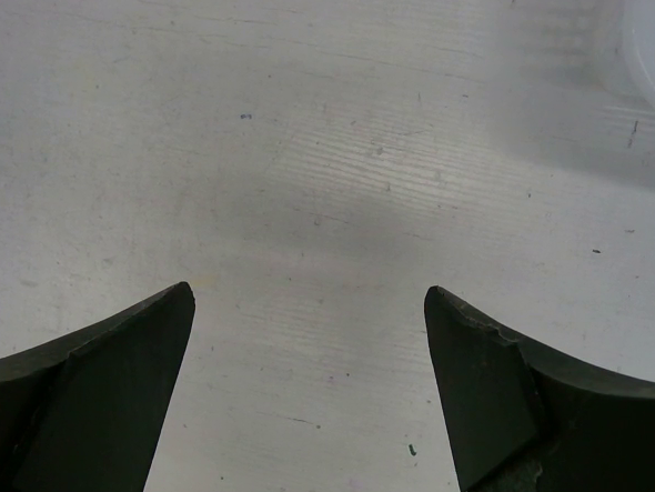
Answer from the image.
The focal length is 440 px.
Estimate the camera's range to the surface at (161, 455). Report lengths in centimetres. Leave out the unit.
29.4
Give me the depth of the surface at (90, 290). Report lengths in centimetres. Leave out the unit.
28.5
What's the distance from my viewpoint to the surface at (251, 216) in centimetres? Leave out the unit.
27.0
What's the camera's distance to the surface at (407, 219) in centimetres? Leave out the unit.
26.2
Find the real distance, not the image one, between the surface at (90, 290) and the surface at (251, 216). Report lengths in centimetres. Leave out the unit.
12.1
